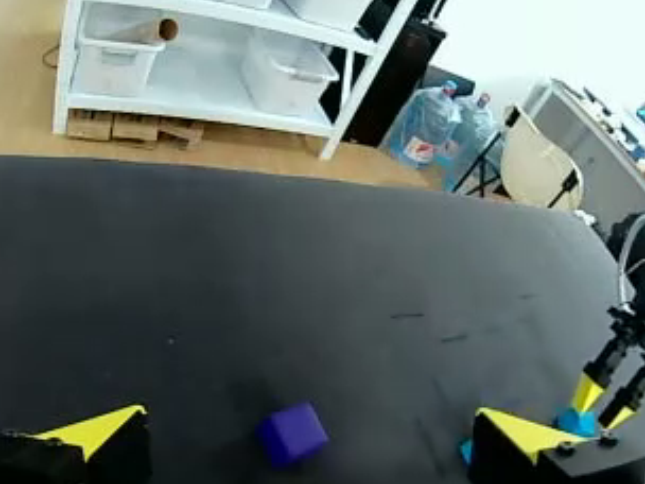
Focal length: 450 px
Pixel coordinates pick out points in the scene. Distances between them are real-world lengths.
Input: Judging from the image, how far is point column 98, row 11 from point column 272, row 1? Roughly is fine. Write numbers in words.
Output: Six hundred forty-six millimetres
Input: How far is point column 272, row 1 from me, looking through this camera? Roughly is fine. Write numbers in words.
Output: One thousand four hundred seventy-one millimetres
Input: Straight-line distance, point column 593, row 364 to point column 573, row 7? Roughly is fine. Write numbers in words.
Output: Three thousand three millimetres
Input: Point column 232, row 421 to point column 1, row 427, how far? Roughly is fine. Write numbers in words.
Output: One hundred fifty-two millimetres
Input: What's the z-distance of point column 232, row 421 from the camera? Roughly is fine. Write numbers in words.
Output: Two hundred seventy-three millimetres
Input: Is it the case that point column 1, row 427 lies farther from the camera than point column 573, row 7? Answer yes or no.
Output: No
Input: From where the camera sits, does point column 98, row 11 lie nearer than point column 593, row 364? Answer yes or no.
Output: No
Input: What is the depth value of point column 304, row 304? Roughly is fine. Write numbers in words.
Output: Three hundred sixty-nine millimetres
